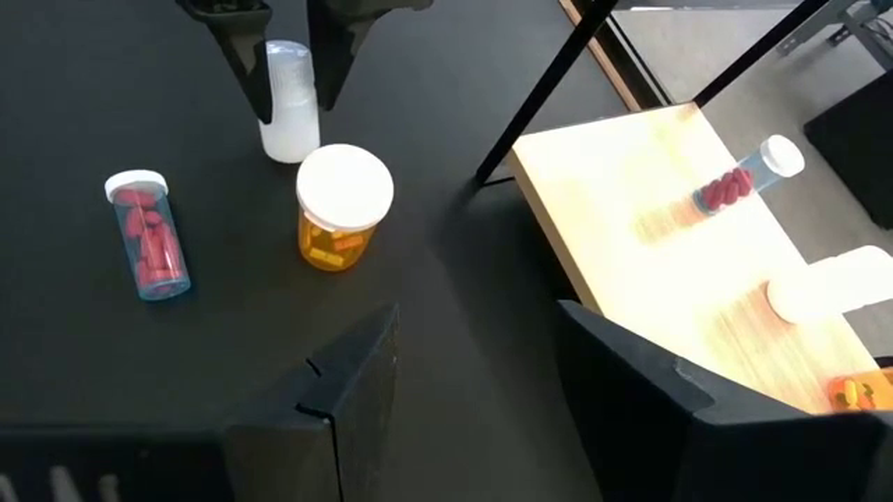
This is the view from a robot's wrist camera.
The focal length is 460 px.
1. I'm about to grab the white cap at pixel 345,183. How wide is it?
~44mm
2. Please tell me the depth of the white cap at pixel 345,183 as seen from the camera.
~212mm
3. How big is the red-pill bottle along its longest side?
~66mm
